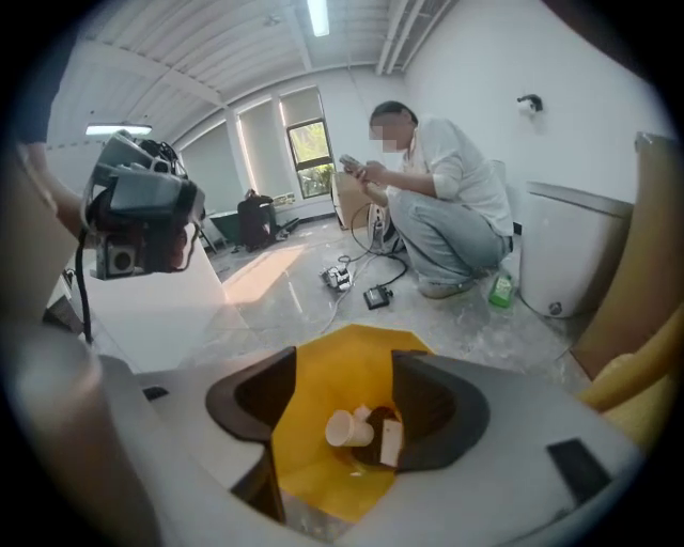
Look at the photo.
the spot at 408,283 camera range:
76 centimetres
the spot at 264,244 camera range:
185 centimetres
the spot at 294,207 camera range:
271 centimetres
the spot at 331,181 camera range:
166 centimetres
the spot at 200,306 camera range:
72 centimetres
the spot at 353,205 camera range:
169 centimetres
